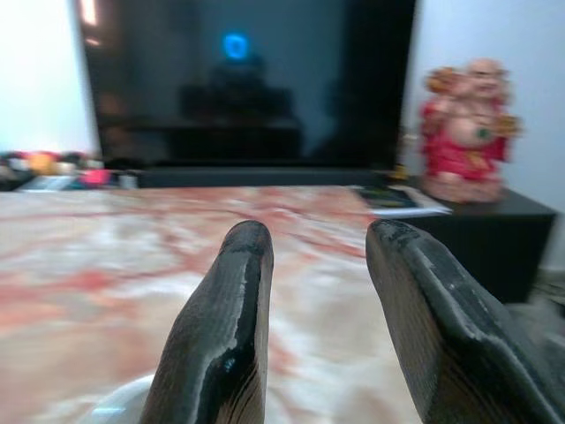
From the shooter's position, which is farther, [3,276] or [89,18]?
[89,18]

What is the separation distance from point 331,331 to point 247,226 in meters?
0.285

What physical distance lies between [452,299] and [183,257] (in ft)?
1.500

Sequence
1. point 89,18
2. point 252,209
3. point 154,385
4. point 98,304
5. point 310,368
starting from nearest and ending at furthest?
point 154,385 → point 310,368 → point 98,304 → point 252,209 → point 89,18

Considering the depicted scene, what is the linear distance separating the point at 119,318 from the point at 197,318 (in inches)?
13.93

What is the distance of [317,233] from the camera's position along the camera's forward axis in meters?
0.561

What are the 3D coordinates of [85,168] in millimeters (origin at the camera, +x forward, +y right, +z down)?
(1329, -739, -148)

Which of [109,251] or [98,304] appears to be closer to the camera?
[98,304]

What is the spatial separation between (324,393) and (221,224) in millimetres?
361

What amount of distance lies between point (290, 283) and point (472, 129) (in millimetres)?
1018

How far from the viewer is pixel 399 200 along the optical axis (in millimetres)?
1104

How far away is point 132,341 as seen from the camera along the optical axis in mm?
335

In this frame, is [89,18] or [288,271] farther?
[89,18]

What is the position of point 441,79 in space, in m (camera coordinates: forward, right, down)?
(1.213, 0.545, -0.440)

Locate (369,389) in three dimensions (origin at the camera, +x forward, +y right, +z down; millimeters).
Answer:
(286, 70, 146)

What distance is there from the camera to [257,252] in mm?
80

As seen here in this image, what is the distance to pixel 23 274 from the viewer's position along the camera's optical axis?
0.445 m

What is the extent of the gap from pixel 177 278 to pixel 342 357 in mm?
222

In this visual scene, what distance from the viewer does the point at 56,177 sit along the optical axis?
45.94 inches

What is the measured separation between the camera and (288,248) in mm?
511

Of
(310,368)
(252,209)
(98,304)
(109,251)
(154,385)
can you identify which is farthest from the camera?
(252,209)

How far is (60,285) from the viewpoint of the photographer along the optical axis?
1.385ft

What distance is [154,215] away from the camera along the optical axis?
633 mm
